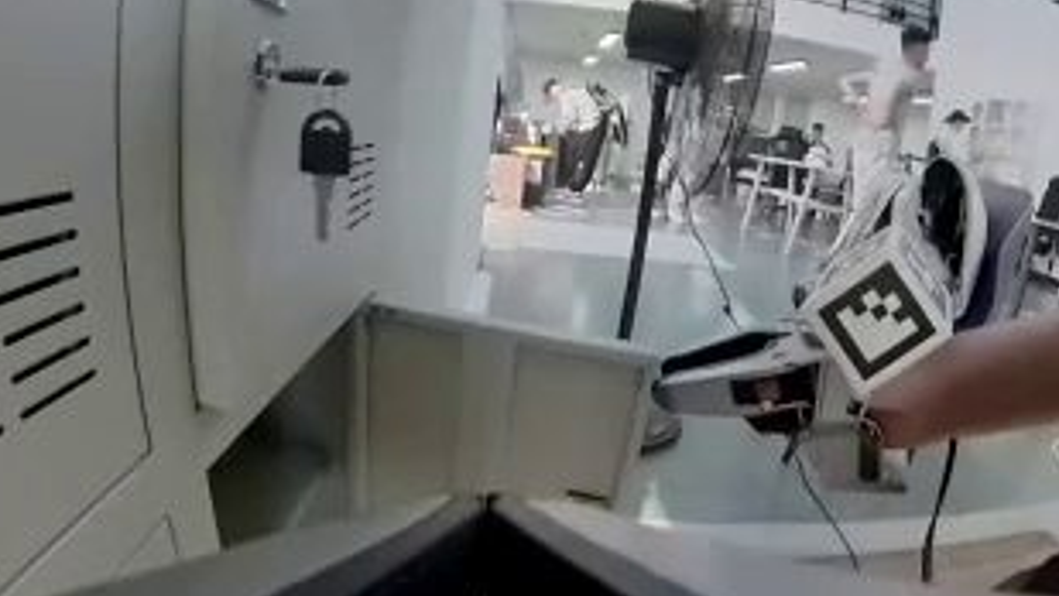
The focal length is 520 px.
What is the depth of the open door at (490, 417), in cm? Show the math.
Actual size ≈ 26.5 cm
Opposite edges: (344, 405), (635, 430)
Size in the image = √((635 - 344)² + (430 - 405)²) = 292 px
Distance from the camera = focal length × actual size / size in the image = 520 × 26.5 / 292 = 47.2 cm
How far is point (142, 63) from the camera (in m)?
0.147
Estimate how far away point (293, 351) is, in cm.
27.9
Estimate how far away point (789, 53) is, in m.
5.099
